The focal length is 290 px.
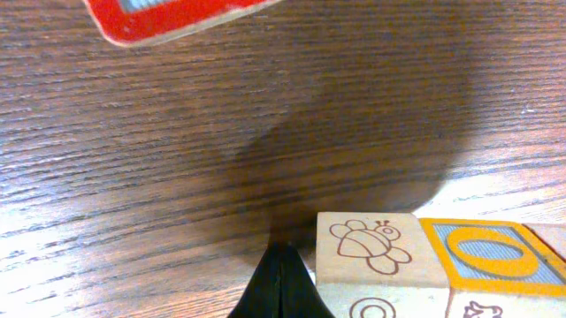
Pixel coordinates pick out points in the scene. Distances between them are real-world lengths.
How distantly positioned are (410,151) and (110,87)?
9.1cm

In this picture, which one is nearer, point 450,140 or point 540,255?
point 540,255

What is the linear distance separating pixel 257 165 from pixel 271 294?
0.035 meters

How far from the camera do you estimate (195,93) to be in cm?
7.1

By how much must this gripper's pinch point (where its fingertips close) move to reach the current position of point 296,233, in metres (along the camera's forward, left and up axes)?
(0.002, -0.005, 0.009)

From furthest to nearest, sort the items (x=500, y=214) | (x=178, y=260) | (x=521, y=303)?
(x=500, y=214) > (x=178, y=260) > (x=521, y=303)

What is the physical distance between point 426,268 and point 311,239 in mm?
39

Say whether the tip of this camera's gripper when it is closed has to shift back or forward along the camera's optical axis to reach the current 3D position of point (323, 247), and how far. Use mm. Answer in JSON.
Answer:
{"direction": "back", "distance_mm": 17}

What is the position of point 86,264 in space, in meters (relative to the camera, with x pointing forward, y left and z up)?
(0.079, 0.055, -0.029)

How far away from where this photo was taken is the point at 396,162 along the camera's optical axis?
0.324 feet

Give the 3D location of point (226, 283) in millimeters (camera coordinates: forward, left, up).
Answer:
(96, 19, -41)

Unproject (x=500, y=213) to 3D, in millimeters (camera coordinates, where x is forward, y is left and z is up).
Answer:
(128, -97, -24)

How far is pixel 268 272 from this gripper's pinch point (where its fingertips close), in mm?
22

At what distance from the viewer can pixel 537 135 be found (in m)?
0.116

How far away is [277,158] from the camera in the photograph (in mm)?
85

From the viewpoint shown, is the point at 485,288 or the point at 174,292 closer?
the point at 485,288

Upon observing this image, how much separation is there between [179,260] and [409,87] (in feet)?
0.292

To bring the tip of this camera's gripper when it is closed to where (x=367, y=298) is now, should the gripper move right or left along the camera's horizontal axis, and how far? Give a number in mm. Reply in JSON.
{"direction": "right", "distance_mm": 21}

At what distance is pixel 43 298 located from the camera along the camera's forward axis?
7.9 cm

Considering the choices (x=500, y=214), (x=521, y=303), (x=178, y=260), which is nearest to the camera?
(x=521, y=303)

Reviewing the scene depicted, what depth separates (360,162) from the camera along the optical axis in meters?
0.094

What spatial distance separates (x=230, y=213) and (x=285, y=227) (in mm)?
19

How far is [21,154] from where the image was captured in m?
0.065

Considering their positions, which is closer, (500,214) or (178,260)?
(178,260)

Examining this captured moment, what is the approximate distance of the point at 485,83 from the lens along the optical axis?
0.321 ft

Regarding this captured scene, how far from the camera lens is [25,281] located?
7.5cm
